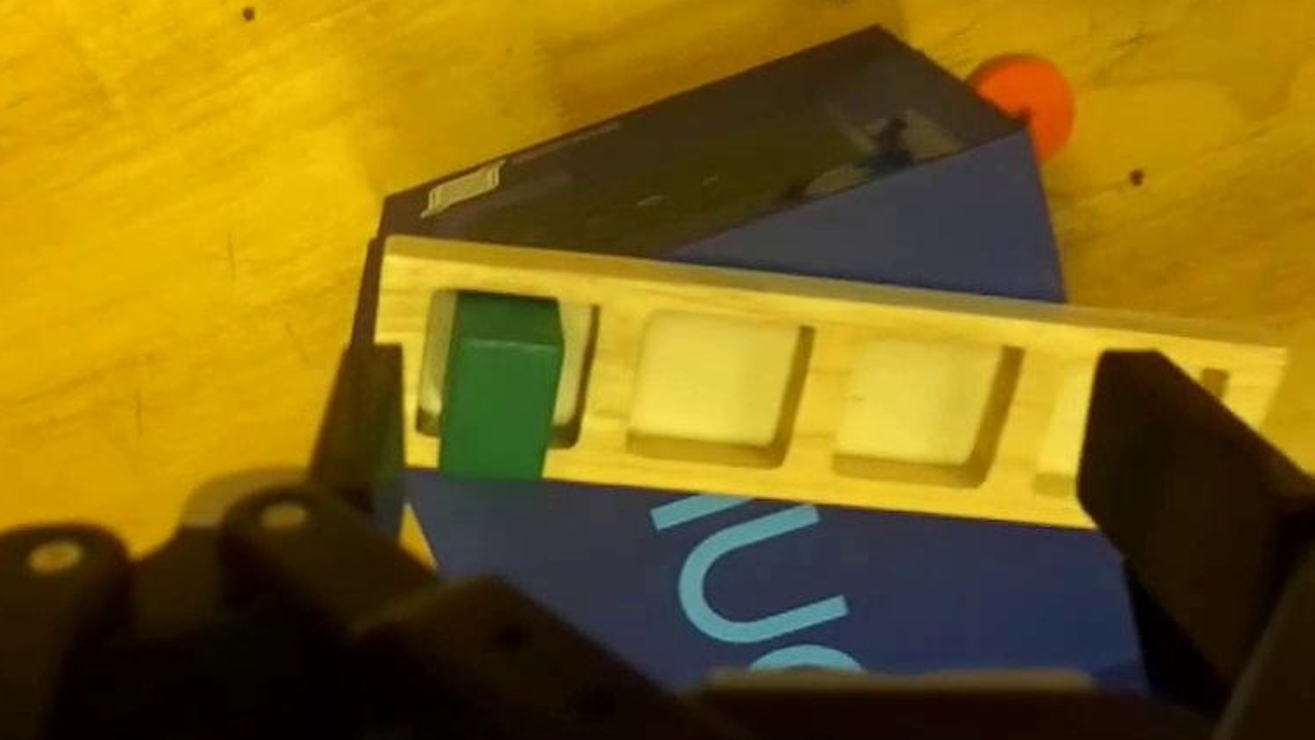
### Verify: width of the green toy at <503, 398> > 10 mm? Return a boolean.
True

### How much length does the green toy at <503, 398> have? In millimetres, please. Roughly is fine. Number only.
42

